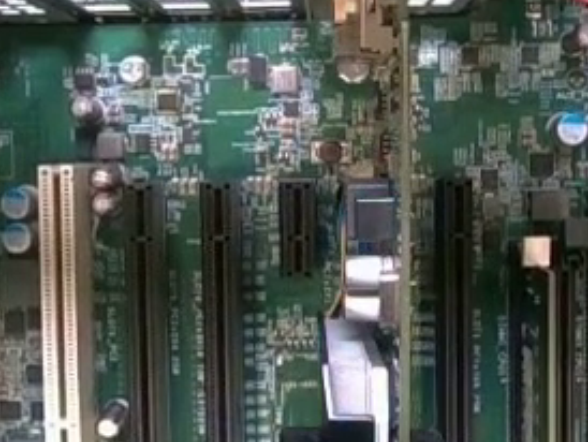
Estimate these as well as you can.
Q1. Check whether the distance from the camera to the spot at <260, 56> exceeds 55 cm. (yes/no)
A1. no

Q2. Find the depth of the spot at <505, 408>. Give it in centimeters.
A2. about 22.6 cm

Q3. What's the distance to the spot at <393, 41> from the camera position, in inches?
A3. about 8.0 in

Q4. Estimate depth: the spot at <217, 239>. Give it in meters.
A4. about 0.218 m

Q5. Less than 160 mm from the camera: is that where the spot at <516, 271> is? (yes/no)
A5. no

